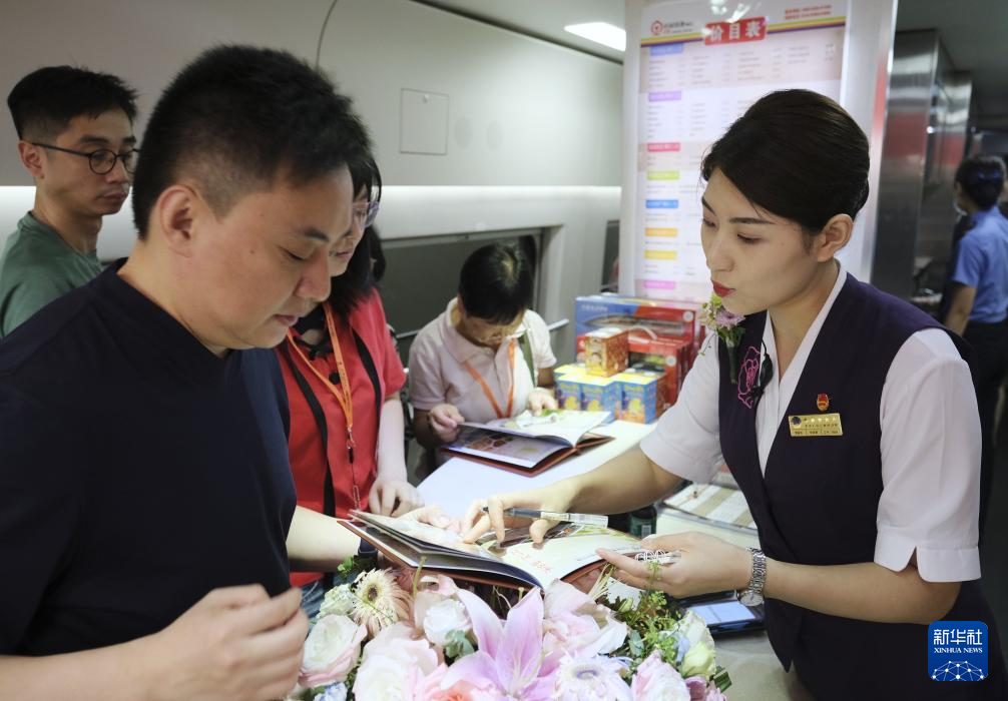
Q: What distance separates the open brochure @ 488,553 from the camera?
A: 99 centimeters
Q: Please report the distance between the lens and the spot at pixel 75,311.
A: 81 centimeters
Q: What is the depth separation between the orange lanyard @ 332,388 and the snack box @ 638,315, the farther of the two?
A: 49 centimeters
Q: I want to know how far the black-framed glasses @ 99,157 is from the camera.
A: 142 centimeters
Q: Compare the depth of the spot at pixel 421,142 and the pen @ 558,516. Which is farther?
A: the spot at pixel 421,142
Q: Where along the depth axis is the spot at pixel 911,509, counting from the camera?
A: 100 centimeters
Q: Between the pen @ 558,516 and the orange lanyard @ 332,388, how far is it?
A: 49 centimeters
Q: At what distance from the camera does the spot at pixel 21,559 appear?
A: 75 centimeters
